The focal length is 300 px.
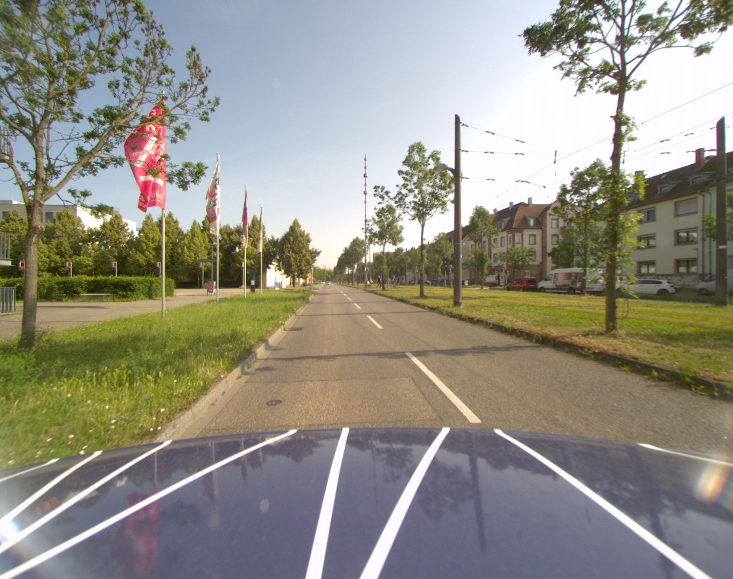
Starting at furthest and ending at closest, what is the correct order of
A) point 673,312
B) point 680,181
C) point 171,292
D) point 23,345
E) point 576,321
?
point 680,181
point 171,292
point 673,312
point 576,321
point 23,345

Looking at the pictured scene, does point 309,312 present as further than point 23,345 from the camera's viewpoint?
Yes

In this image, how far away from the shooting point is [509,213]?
7089 cm

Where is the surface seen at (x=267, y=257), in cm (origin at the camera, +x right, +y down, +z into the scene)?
(-1685, -535, 4862)

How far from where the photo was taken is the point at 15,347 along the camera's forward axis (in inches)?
232

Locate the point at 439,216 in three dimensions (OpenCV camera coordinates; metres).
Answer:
(4.85, -4.95, 20.31)

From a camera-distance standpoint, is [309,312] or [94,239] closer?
[309,312]

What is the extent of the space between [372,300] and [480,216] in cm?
1766

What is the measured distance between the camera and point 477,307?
594 inches

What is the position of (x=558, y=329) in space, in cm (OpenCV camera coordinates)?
(528, 109, 865)

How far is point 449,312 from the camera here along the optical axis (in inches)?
499

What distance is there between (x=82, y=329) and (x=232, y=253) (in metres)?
45.8

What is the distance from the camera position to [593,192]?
779 inches

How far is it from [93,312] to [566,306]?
2287 centimetres

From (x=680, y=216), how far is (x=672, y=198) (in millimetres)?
2106

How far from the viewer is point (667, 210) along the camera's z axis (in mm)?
35299

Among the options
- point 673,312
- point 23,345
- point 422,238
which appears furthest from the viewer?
point 422,238

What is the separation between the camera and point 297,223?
45474mm

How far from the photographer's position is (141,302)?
1791cm

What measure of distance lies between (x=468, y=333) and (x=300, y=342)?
4.80m

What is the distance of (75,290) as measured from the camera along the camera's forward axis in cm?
1698

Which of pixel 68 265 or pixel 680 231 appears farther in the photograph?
pixel 68 265

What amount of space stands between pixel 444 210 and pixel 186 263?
37.4 m
